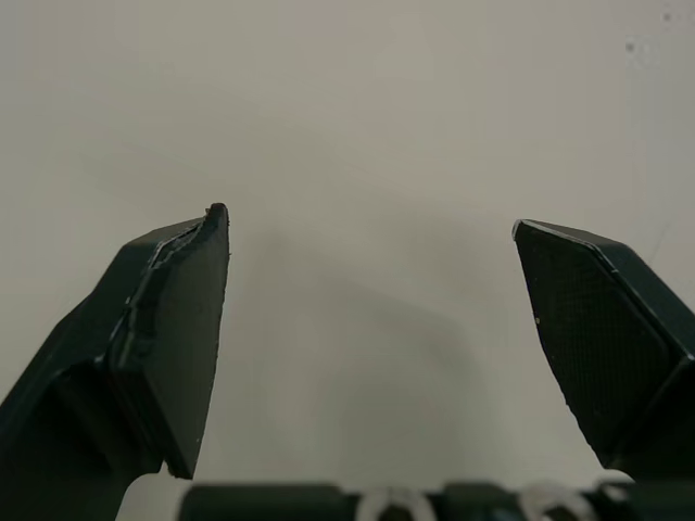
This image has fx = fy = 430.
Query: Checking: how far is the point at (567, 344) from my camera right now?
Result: 7.6 cm
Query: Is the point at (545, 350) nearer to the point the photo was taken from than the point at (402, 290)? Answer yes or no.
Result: yes
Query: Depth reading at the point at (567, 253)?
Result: 7.7 cm
